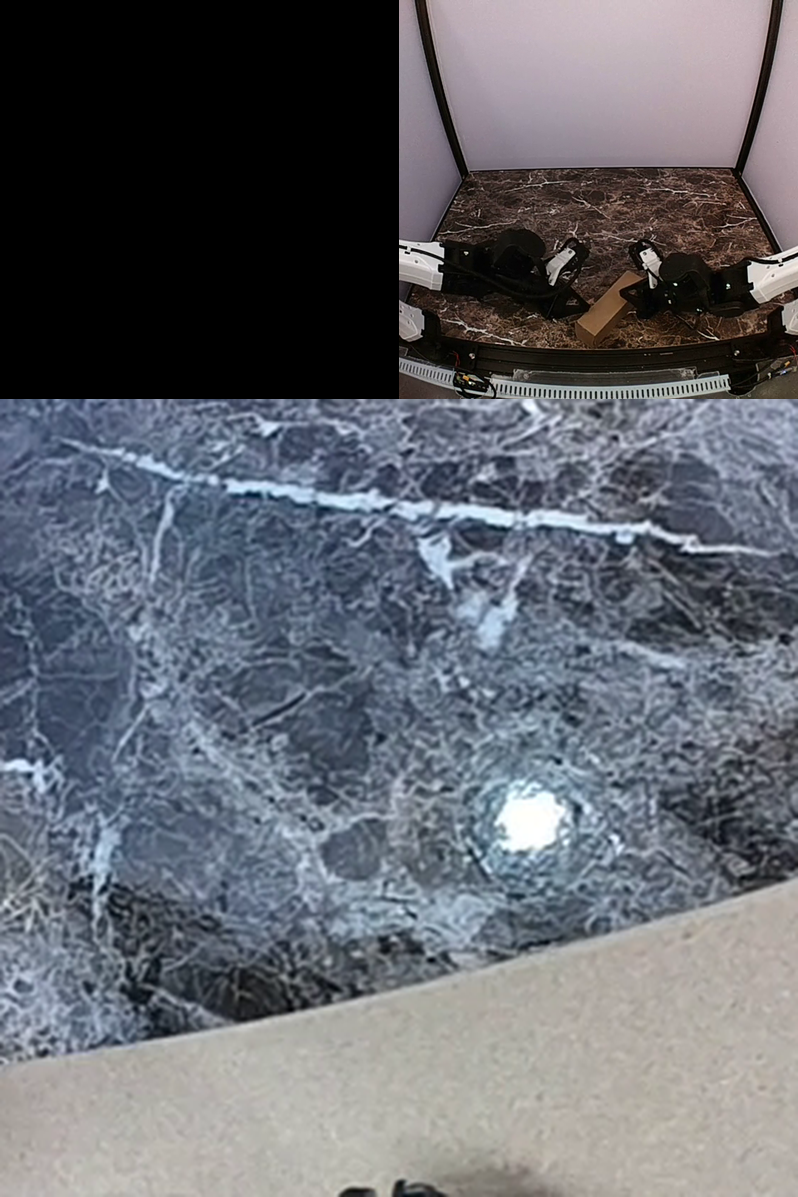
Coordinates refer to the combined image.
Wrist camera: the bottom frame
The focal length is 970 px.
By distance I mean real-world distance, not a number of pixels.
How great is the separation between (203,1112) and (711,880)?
11.9cm

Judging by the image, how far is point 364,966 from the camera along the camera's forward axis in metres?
0.217

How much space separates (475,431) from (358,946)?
0.150 meters

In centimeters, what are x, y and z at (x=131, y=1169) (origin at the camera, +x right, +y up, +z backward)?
(-3.4, -4.7, -11.4)

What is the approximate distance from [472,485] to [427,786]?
9.0 cm

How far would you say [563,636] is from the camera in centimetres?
22.8

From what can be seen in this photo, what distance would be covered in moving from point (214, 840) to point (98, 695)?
0.074 meters

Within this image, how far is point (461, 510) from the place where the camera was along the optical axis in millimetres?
256

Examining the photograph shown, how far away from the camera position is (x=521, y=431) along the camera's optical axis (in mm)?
259

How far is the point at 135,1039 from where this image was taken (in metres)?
0.234

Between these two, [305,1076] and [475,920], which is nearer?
[305,1076]

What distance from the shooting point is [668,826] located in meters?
0.200

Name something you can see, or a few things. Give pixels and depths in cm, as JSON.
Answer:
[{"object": "box", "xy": [501, 1087], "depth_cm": 10.1}]

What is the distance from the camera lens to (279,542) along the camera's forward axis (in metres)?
0.281

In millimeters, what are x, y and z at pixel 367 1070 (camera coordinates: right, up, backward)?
(-4, -31, -109)

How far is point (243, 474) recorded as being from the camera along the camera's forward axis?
0.302m

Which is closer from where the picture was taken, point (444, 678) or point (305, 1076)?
point (305, 1076)

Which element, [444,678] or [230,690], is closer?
[444,678]
